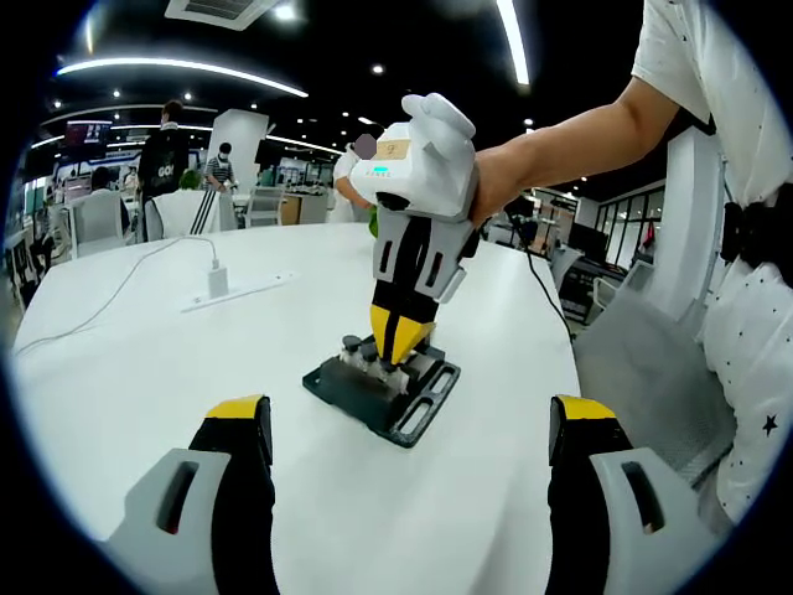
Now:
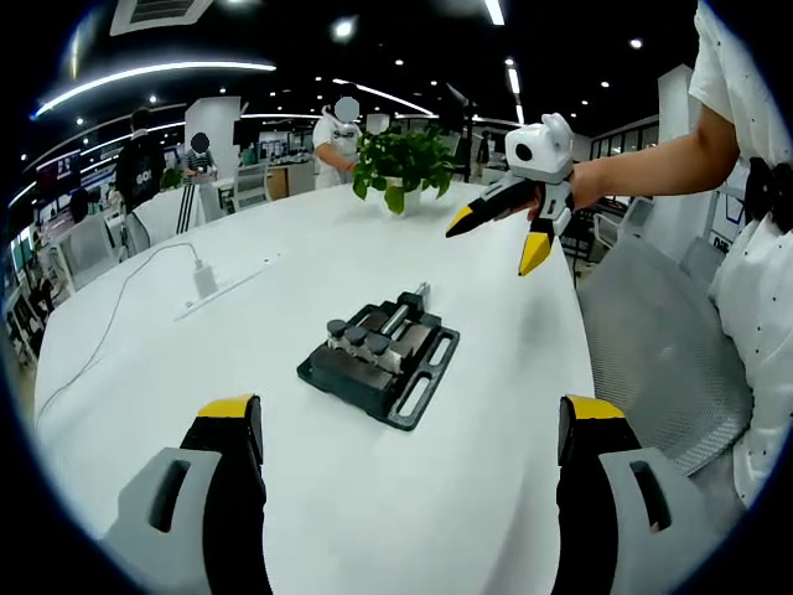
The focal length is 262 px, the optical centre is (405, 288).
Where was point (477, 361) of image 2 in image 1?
[475, 394]
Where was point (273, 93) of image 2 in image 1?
[300, 120]
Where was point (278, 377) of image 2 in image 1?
[282, 385]
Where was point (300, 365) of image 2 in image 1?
[307, 374]
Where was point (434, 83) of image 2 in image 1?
hidden
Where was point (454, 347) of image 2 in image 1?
[454, 380]
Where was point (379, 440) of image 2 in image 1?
[379, 454]
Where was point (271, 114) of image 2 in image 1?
[295, 141]
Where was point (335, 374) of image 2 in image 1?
[342, 387]
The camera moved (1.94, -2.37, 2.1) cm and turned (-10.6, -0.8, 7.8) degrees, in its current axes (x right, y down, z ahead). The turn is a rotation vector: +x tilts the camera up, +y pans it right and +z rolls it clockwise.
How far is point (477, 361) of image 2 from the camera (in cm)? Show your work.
In image 1: (475, 394)
Lens distortion: too large to triangulate
Estimated depth: about 28.9 cm
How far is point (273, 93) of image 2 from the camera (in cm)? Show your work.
In image 1: (300, 120)
Lens distortion: too large to triangulate
Estimated depth: about 410.0 cm
